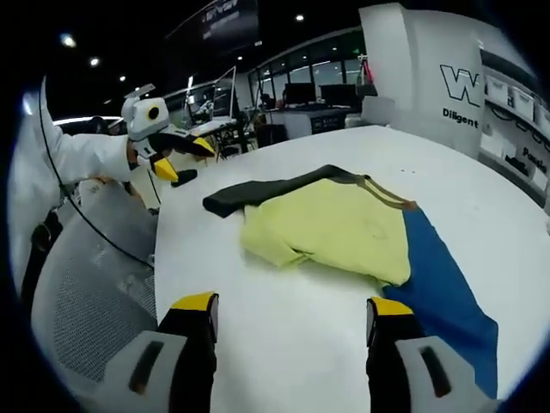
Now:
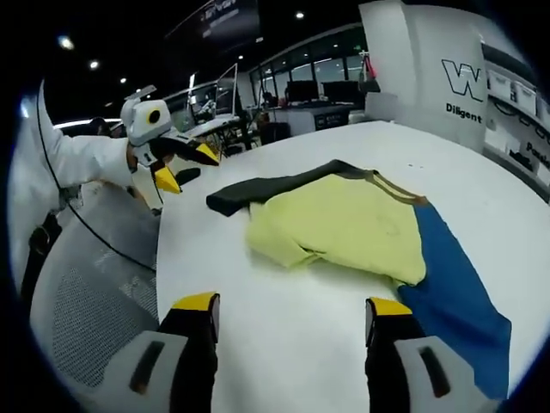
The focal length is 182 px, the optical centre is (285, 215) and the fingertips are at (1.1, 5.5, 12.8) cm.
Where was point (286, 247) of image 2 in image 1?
[277, 248]
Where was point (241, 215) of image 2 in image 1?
[235, 217]
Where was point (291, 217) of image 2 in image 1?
[284, 220]
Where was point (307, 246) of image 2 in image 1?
[297, 247]
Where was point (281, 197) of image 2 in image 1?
[274, 201]
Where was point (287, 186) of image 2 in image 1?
[281, 190]
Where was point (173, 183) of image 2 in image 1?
[171, 173]
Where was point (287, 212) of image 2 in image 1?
[280, 216]
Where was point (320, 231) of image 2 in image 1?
[309, 234]
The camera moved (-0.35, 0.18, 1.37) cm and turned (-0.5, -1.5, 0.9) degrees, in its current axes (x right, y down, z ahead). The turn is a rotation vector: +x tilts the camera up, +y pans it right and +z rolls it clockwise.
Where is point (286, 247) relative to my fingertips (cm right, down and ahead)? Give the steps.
Match in image 1: (277, 248)
Lens distortion: small
With the camera's turn undone = (277, 248) rotated by (0.5, 1.5, -0.9) degrees = (282, 246)
Shift in x = 282 - 286 = -4 px, too small to triangulate
Depth by eye ~ 19.6 cm
Right of the camera = (x - centre x) * depth / focal length = (286 - 285) * 19.6 / 182 = 0.1 cm
Down from the camera = (y - centre y) * depth / focal length = (247 - 215) * 19.6 / 182 = 3.4 cm
Offset = (right, down, depth) - fingertips = (0.1, 3.4, 19.6) - (1.1, 5.5, 12.8) = (-1.0, -2.1, 6.8) cm
If I closed now, would that point be between the fingertips? no
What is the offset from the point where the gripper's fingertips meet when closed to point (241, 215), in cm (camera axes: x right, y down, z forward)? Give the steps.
Match in image 1: (235, 217)
Lens distortion: small
With the camera's turn undone = (235, 217) rotated by (0.5, 1.5, -0.9) degrees = (240, 216)
Shift in x = 240 - 241 = -1 px, too small to triangulate
Depth by eye ~ 30.9 cm
Right of the camera ~ -7.8 cm
Down from the camera ~ 0.0 cm
Offset = (right, down, depth) - fingertips = (-7.8, 0.0, 30.9) - (1.1, 5.5, 12.8) = (-8.9, -5.5, 18.1) cm
If I closed now, would that point be between the fingertips? no
